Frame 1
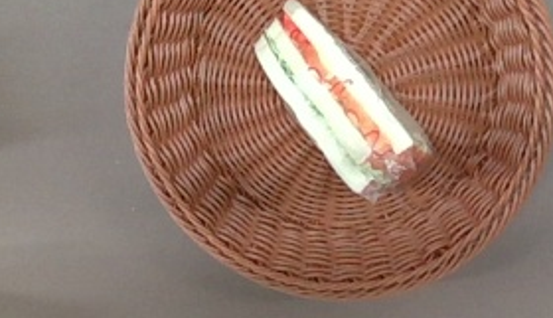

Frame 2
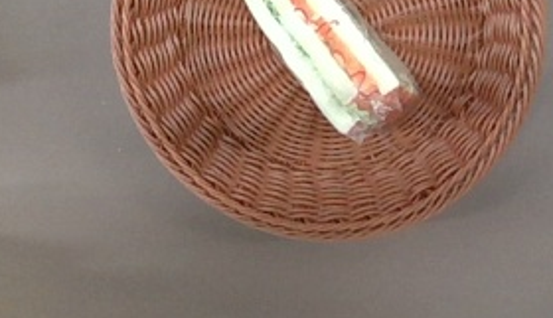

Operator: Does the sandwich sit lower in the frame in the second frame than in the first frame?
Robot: No
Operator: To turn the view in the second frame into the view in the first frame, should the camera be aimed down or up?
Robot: Up
